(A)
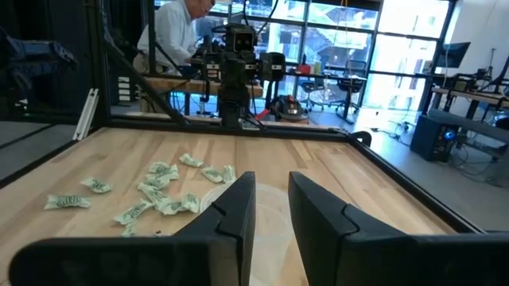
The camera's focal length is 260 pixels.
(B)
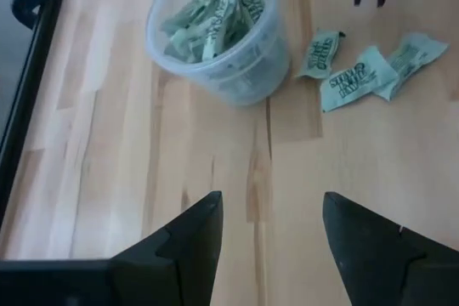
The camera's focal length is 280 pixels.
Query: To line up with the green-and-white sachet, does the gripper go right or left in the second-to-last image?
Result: left
